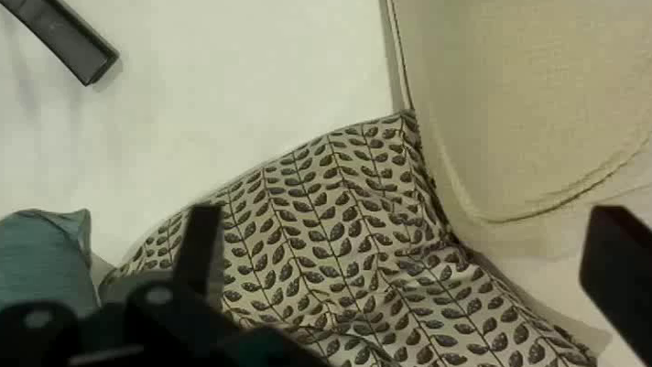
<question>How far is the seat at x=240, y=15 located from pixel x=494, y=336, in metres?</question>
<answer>~0.444 m</answer>
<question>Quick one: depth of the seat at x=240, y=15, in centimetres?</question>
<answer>~77.4 cm</answer>
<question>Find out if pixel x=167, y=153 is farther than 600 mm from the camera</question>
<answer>Yes</answer>
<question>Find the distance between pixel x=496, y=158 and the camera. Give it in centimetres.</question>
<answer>~65.2 cm</answer>
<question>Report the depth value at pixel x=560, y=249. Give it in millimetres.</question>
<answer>~641 mm</answer>
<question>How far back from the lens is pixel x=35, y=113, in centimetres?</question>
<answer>~80.2 cm</answer>
